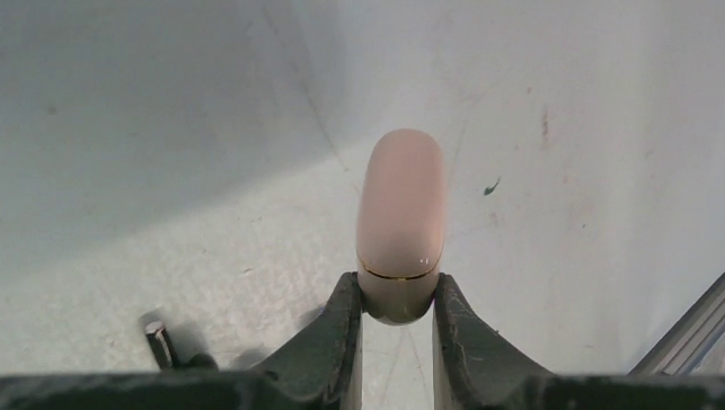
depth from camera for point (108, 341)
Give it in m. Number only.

0.155

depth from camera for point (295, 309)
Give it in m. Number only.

0.190

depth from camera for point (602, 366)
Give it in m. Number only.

0.368

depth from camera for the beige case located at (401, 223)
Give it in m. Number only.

0.115

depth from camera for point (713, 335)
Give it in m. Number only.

0.499

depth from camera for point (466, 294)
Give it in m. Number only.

0.246

